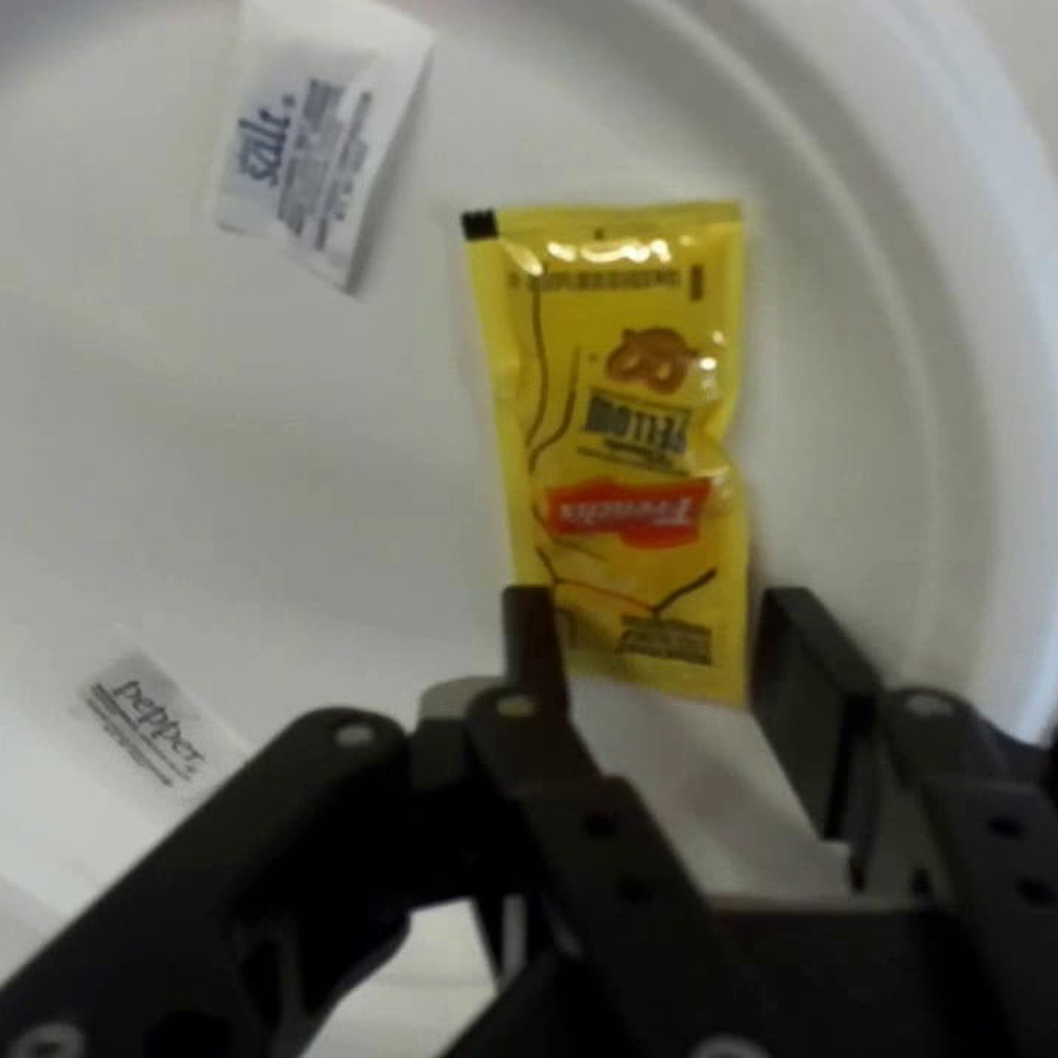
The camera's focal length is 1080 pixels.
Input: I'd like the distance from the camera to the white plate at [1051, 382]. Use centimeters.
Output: 13 centimeters, roughly.
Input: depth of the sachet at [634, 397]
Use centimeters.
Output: Close to 15 centimeters.
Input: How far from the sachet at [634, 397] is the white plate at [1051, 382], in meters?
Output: Just about 0.05 meters.
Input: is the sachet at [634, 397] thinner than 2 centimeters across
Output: No.
